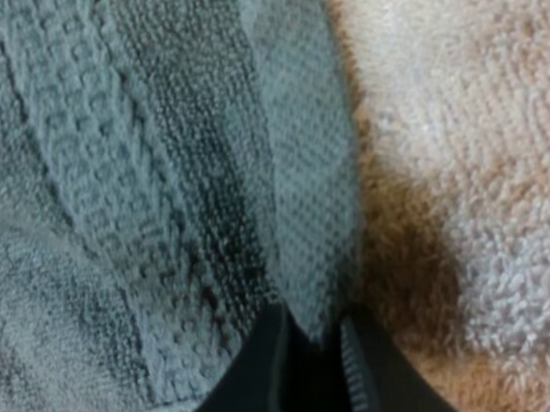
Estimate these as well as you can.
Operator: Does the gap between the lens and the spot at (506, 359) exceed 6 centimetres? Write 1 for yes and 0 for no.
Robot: 1
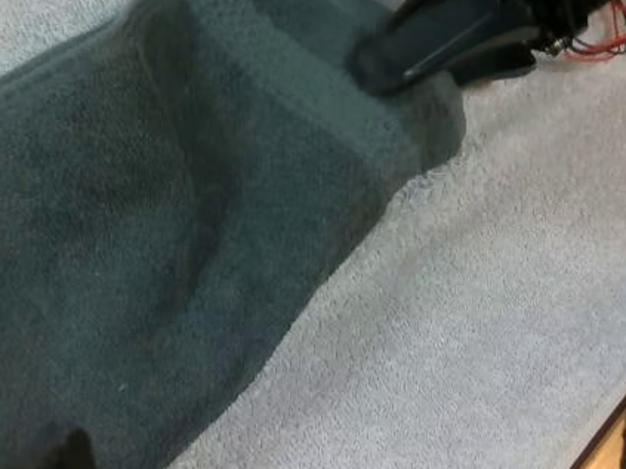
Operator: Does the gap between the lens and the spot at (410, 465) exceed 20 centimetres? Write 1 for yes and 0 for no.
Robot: 1
